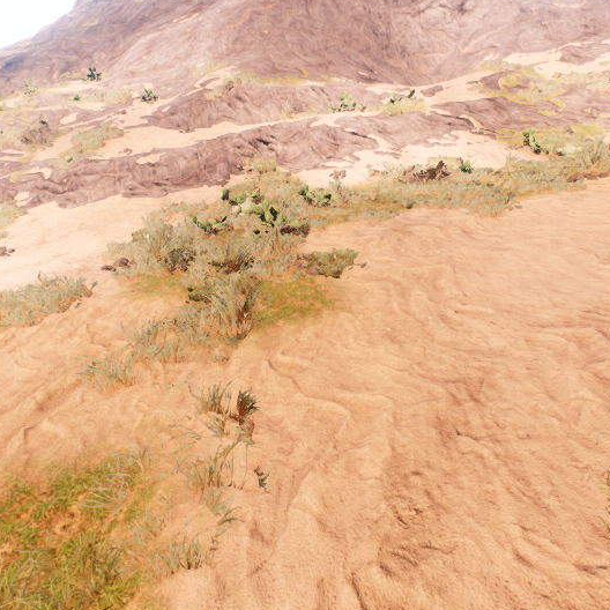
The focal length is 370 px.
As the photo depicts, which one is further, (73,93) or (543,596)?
(73,93)

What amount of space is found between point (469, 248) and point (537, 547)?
309 cm

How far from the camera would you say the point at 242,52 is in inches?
588

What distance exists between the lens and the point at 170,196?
921 centimetres

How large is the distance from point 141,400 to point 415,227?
3953 mm

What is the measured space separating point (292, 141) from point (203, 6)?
16.6 meters

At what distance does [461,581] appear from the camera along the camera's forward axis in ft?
3.95

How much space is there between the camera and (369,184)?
325 inches

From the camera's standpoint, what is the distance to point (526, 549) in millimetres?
1250

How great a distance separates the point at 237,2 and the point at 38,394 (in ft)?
66.8

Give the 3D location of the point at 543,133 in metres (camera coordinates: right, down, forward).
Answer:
(6.64, -4.78, 9.93)

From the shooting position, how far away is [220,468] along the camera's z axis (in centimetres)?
164

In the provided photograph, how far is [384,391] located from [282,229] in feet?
12.1

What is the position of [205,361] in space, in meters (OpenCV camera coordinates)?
(-0.69, 0.38, 2.59)

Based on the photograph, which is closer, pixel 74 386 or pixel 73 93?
pixel 74 386

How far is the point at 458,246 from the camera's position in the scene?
3974 millimetres

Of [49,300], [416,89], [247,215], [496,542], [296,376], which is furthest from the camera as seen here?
[416,89]

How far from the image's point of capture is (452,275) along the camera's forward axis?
3242 millimetres

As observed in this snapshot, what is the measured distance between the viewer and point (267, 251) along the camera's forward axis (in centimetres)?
434

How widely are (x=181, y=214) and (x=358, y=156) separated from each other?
16.0ft

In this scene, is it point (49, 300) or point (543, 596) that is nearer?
point (543, 596)

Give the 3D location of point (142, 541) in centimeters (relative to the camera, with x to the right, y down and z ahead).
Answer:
(-60, 87, 144)

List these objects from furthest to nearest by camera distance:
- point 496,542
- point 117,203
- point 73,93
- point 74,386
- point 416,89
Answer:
point 73,93
point 416,89
point 117,203
point 74,386
point 496,542
